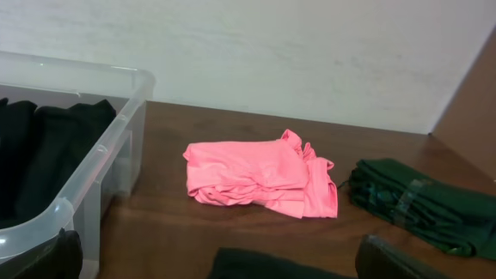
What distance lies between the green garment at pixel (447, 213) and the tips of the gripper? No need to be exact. 14 in, roughly.
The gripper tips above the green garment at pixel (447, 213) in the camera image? No.
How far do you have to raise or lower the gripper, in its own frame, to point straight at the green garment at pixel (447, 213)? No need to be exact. The gripper should go 5 in down.
